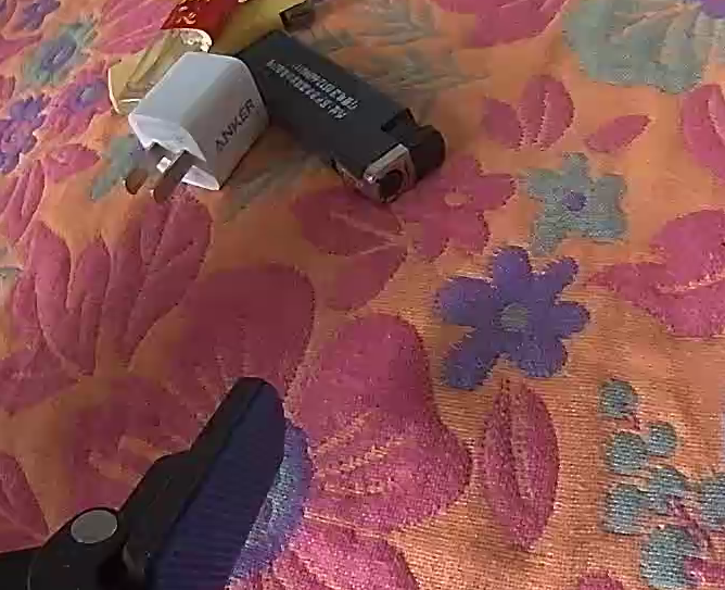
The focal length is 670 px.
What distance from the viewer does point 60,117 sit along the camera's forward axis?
23.5 cm

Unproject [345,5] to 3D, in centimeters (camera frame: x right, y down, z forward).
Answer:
(-0.9, -10.1, 22.2)

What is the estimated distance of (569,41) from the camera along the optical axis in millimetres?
183

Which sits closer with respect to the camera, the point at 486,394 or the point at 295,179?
the point at 486,394

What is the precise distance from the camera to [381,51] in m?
0.20

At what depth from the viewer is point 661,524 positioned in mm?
109

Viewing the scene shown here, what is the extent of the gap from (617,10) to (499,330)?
0.12m

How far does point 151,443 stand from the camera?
0.490ft

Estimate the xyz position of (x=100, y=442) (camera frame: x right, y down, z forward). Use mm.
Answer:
(-65, 37, 153)

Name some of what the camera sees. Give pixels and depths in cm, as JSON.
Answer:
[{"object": "charger", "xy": [195, 118], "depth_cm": 16.9}, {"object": "lighter", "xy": [342, 118], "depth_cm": 17.2}]

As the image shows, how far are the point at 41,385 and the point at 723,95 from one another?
202mm

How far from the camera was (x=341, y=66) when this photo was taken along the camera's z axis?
0.669ft

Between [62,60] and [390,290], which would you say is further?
[62,60]

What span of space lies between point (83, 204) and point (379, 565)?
14.5cm

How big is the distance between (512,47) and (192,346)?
0.12m

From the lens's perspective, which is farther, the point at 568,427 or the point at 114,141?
the point at 114,141

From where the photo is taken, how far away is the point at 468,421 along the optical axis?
0.13 meters

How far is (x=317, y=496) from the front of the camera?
133mm
